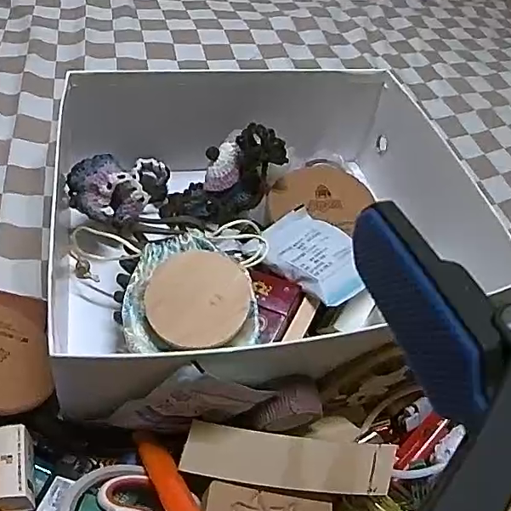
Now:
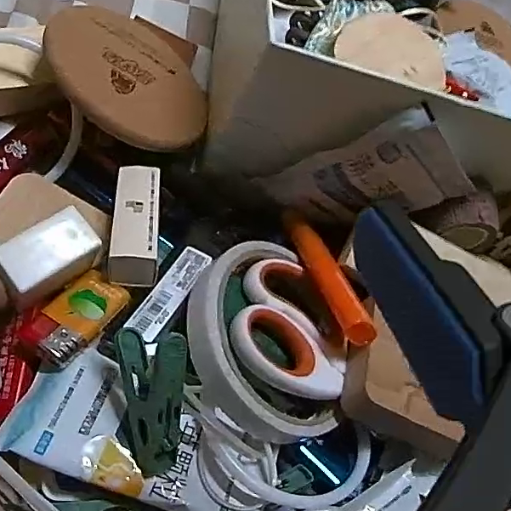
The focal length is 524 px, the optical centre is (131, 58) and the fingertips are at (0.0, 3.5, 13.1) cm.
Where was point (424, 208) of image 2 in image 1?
[241, 413]
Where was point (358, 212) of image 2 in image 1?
[190, 425]
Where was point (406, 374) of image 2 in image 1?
out of view
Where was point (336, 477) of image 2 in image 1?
out of view
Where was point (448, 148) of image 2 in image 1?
[227, 383]
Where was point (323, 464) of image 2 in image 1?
out of view
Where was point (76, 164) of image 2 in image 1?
out of view
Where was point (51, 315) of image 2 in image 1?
out of view
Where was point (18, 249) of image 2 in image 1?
out of view
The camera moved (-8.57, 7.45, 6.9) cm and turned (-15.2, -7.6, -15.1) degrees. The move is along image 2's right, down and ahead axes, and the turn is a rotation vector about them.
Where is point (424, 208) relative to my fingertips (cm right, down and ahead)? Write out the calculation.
In image 1: (241, 413)
Lens distortion: too large to triangulate
Depth by eye: about 21.0 cm
Right of the camera: about 13.7 cm
Down from the camera: about 7.0 cm
Offset = (right, down, depth) - fingertips = (13.7, 7.0, 21.0) - (0.0, 3.5, 13.1) = (13.7, 3.5, 7.9) cm
Between the fingers? no
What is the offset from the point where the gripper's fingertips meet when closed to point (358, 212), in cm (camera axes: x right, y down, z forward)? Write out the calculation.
In image 1: (190, 425)
Lens distortion: too large to triangulate
Depth by eye: about 22.3 cm
Right of the camera: about 10.7 cm
Down from the camera: about 7.3 cm
Offset = (right, down, depth) - fingertips = (10.7, 7.3, 22.3) - (0.0, 3.5, 13.1) = (10.7, 3.8, 9.2) cm
Between the fingers? no
